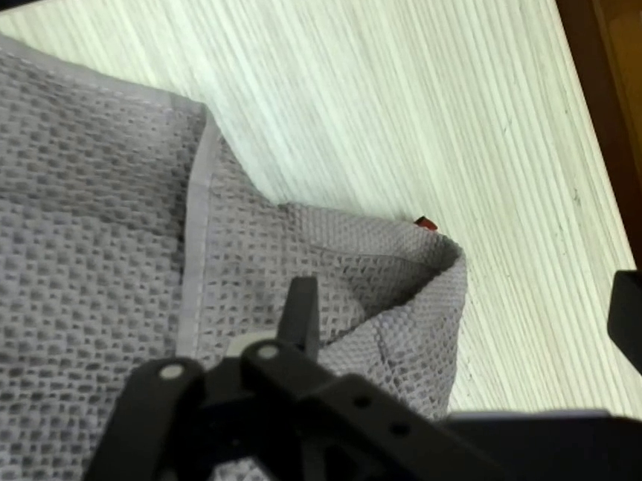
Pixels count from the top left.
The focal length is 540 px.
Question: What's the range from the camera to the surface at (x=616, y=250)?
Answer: 0.316m.

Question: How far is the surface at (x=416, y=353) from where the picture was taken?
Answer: 0.241m.

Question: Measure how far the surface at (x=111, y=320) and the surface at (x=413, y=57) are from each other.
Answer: 0.176m.

